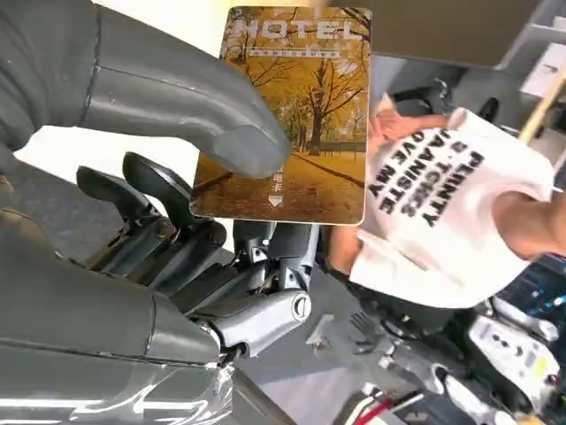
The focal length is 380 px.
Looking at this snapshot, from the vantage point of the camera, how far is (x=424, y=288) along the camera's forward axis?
0.937m

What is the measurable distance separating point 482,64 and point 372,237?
675mm

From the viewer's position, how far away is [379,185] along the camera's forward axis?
3.437ft

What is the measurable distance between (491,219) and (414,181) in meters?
0.207

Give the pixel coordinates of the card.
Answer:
(290,116)

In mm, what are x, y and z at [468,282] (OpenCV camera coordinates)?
(445, 167, 921)

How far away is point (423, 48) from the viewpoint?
39.1 centimetres

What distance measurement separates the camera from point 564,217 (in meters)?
0.775

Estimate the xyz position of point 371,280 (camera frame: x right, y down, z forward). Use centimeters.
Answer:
(22.8, 17.4, 98.4)

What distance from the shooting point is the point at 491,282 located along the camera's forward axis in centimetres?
92.3

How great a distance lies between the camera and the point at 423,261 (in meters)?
0.953

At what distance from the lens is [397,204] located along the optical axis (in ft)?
3.310

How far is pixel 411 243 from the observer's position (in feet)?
3.180
